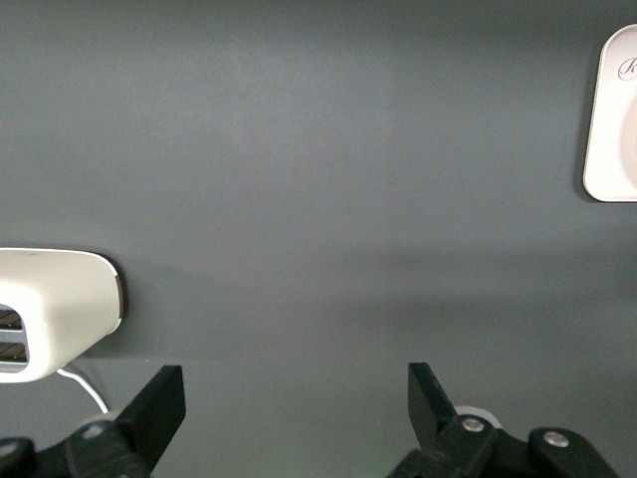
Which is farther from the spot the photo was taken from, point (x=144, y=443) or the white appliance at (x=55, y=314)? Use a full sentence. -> As for point (x=144, y=443) and the white appliance at (x=55, y=314), the farther away is the white appliance at (x=55, y=314).
